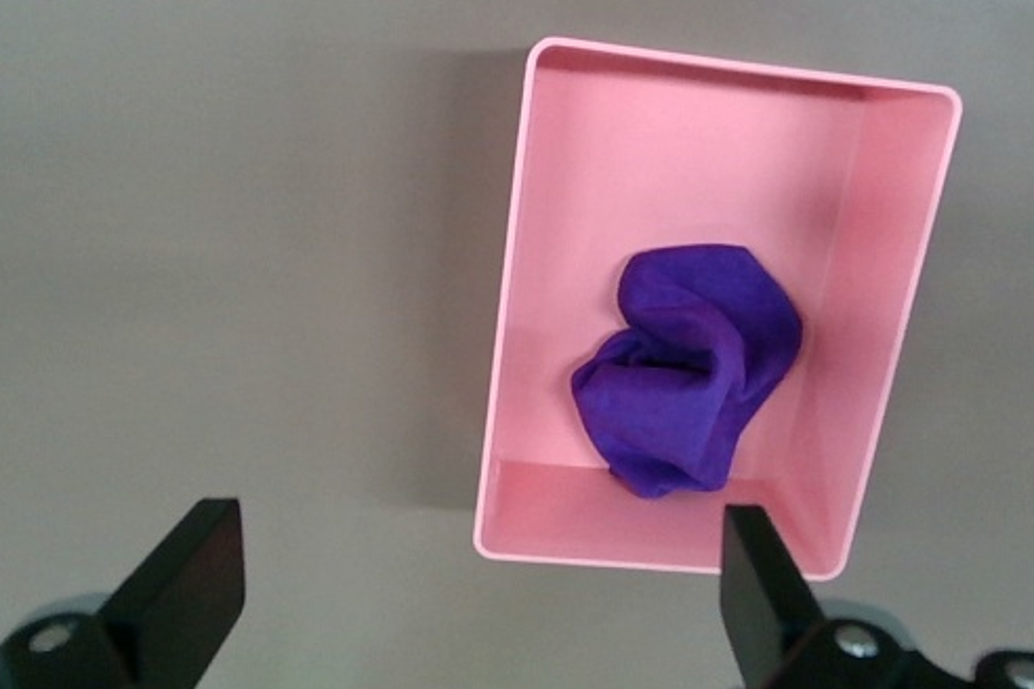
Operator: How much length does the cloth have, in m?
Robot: 0.184
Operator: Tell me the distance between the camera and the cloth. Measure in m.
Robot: 0.535
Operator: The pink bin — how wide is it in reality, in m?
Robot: 0.261
